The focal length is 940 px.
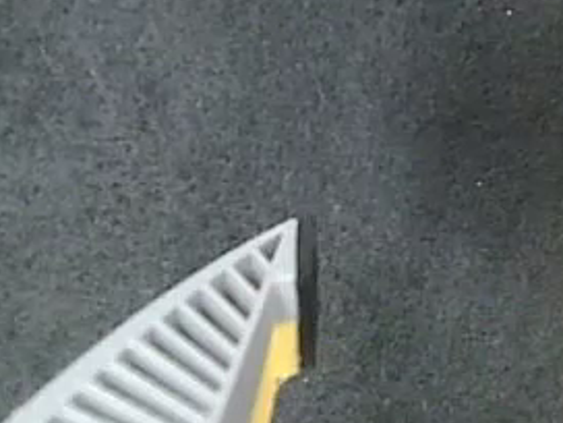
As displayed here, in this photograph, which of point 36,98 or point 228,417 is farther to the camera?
point 36,98

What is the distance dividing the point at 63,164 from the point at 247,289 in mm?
57

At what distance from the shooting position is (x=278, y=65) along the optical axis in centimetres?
14.8

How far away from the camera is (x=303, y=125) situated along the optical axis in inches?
5.94

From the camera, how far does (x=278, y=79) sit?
149 millimetres

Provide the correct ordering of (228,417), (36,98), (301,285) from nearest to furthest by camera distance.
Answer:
(228,417) → (301,285) → (36,98)

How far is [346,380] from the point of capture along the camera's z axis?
166 millimetres

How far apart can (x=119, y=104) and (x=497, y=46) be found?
0.061 meters

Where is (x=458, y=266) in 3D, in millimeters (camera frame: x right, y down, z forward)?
(29, 9, 156)

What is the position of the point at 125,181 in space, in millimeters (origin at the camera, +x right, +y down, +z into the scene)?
(-26, -5, 158)

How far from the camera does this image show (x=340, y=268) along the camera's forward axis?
0.521 ft

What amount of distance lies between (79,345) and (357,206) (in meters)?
0.054

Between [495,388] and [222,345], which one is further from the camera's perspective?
[495,388]

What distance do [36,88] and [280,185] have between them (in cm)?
4.2

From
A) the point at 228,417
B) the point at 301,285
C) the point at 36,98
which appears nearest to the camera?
the point at 228,417

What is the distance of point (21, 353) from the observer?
171 millimetres

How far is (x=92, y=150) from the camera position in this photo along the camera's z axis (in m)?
0.157

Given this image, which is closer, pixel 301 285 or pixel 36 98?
pixel 301 285

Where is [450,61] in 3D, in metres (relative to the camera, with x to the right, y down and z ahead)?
(0.026, -0.023, 0.144)

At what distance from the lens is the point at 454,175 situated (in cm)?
15.1

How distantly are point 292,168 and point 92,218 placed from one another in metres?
0.035

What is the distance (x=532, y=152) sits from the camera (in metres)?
0.148

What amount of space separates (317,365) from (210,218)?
0.032 metres
